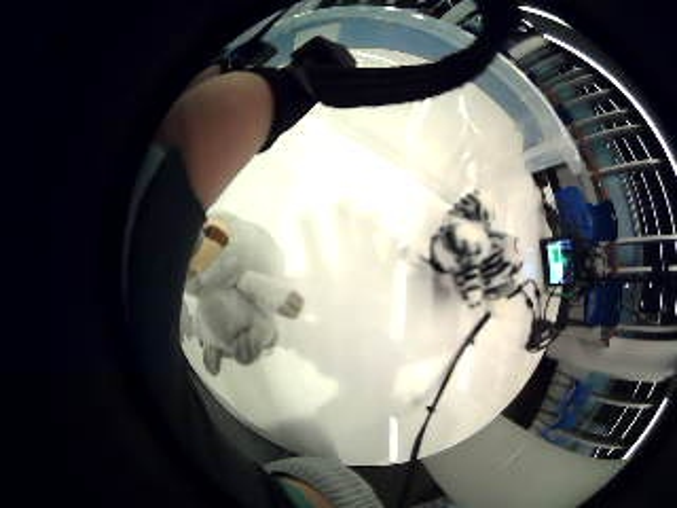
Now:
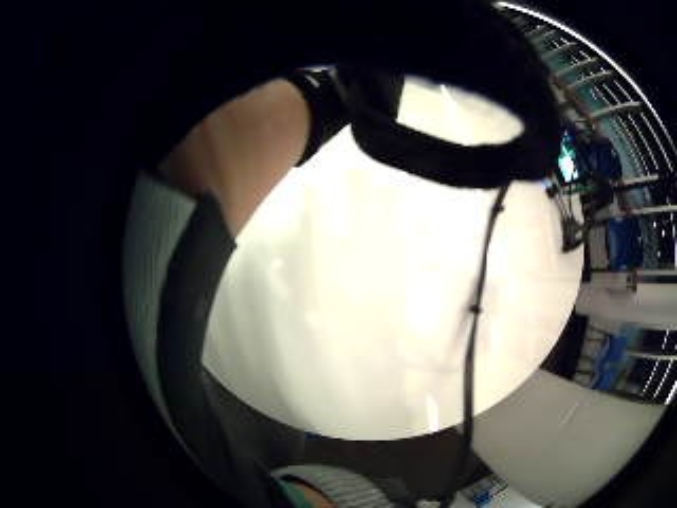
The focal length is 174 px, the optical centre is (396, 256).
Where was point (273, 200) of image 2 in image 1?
[301, 332]
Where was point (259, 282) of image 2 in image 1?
[293, 386]
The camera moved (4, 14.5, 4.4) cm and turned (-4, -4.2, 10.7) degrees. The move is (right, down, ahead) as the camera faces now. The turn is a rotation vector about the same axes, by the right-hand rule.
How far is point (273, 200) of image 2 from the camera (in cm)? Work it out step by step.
Match in image 1: (301, 332)
Lens distortion: too large to triangulate
Depth by eye ~ 13.3 cm
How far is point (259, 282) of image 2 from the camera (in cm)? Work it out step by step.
Match in image 1: (293, 386)
Lens distortion: too large to triangulate
Depth by eye ~ 12.3 cm
